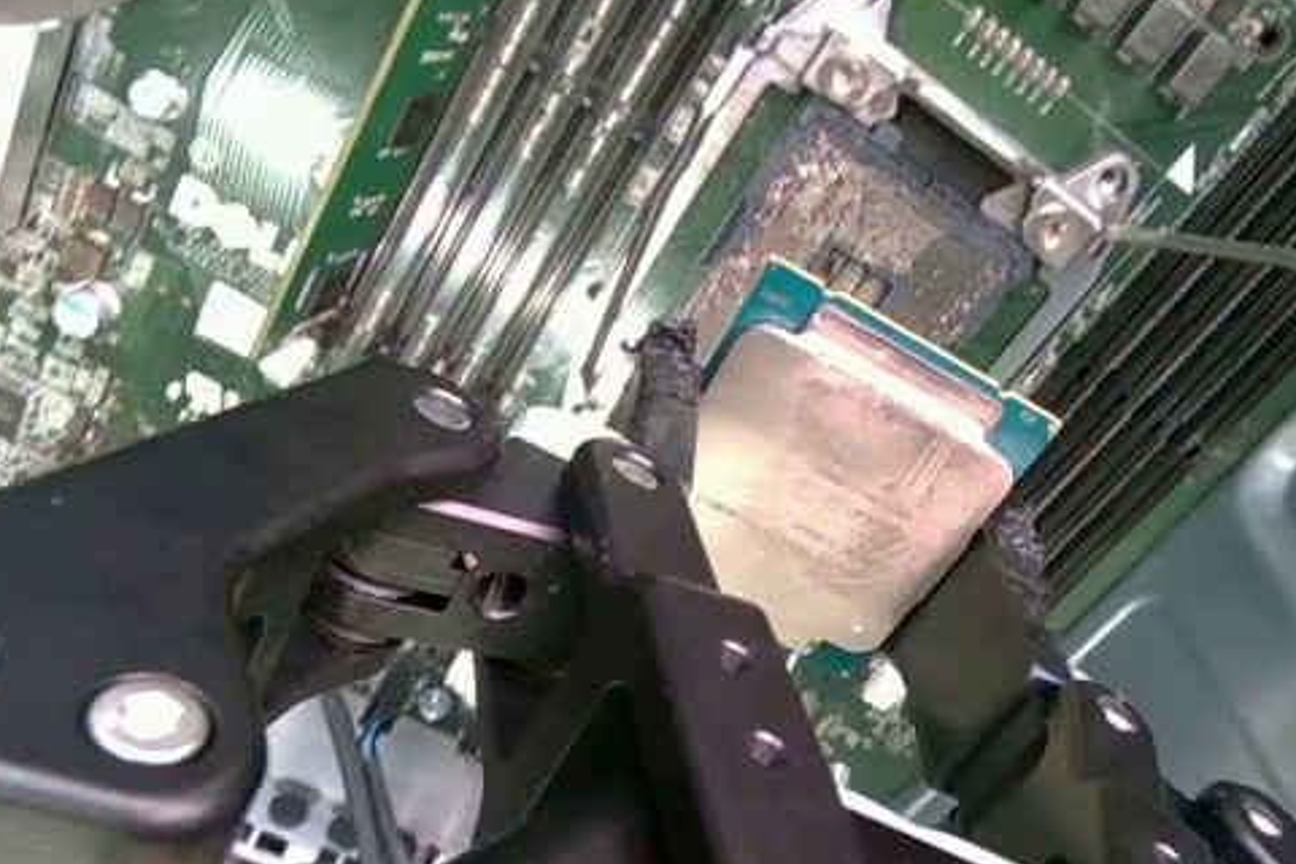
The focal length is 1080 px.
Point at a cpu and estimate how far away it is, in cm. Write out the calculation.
Position in the image: (854, 476)
Opposite edges: (700, 399), (961, 552)
Size in the image = √((961 - 700)² + (552 - 399)²) = 303 px
Actual size ≈ 4.2 cm
Distance = focal length · actual size / size in the image = 1080 · 4.2 / 303 = 15.0 cm
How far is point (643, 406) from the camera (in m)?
0.132
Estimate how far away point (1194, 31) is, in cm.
17.6
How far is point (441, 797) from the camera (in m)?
0.299
